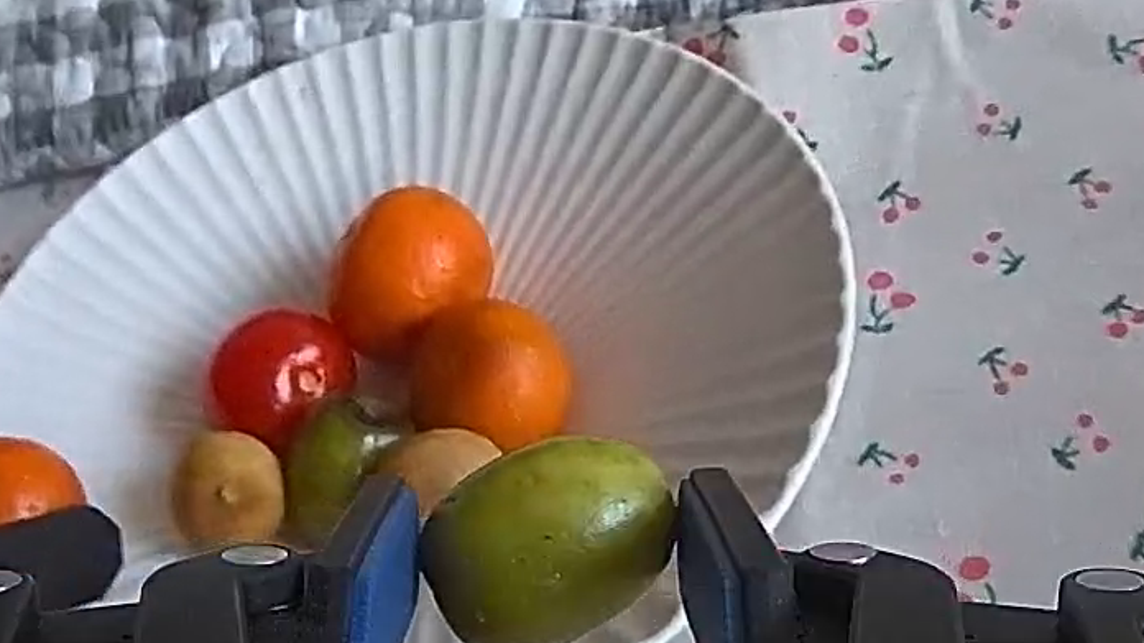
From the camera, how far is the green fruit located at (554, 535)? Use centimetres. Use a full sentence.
From where the picture was taken, the green fruit located at (554, 535) is about 12.9cm away.
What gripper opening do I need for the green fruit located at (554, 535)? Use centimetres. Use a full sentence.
The true width of the green fruit located at (554, 535) is 2.9cm.
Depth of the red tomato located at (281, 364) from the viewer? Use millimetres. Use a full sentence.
The red tomato located at (281, 364) is at a depth of 271mm.
